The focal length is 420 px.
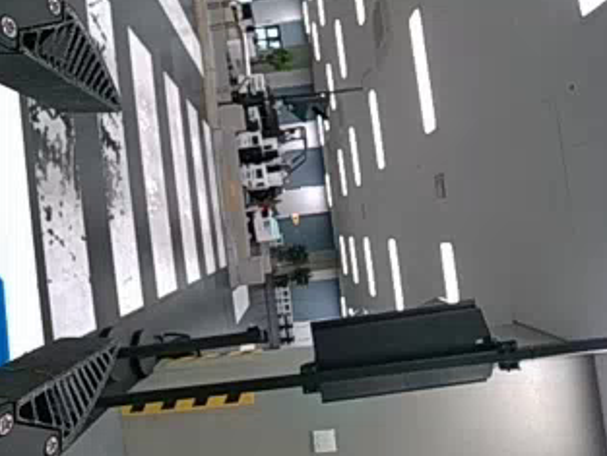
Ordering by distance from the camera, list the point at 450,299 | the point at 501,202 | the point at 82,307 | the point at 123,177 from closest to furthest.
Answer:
1. the point at 82,307
2. the point at 123,177
3. the point at 501,202
4. the point at 450,299

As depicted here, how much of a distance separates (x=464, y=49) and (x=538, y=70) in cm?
111.9

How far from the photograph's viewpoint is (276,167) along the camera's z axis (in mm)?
10651

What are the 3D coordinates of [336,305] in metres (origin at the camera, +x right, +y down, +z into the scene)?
(0.934, 2.282, 12.476)

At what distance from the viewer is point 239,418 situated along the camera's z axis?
2398 millimetres

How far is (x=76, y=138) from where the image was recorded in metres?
2.256

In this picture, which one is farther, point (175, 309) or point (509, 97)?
point (175, 309)

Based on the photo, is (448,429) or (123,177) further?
(123,177)

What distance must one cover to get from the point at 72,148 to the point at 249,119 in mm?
7640

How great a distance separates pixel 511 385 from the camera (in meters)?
2.428

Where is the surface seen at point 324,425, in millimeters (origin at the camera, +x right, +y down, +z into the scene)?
(116, 1130, 2406)

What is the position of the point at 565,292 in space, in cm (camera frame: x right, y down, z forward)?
(155.4, 38.2, 262.2)

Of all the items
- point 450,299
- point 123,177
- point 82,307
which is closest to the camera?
point 82,307

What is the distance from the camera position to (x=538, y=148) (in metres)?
2.727

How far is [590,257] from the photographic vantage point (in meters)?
2.365

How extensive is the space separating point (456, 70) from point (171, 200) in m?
2.861

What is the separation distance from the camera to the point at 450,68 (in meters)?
3.893

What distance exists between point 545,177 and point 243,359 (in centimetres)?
229.5

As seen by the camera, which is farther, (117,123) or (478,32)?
(478,32)

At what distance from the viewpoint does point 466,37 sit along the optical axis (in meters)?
3.540

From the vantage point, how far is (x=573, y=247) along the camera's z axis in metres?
2.503

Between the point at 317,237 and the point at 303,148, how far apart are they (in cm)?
262.9

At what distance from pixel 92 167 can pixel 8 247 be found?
6.841 feet
